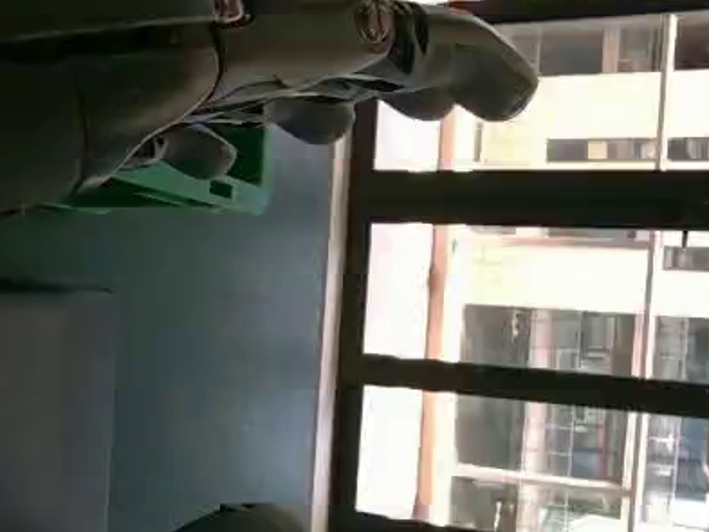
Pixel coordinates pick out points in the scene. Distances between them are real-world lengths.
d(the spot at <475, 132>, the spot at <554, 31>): 0.32 metres
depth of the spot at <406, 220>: 2.12 metres
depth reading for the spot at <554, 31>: 2.06 metres
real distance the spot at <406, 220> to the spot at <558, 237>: 0.40 metres
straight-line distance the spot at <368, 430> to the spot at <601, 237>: 0.80 metres
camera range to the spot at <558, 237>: 2.00 metres
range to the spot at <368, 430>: 2.14 metres
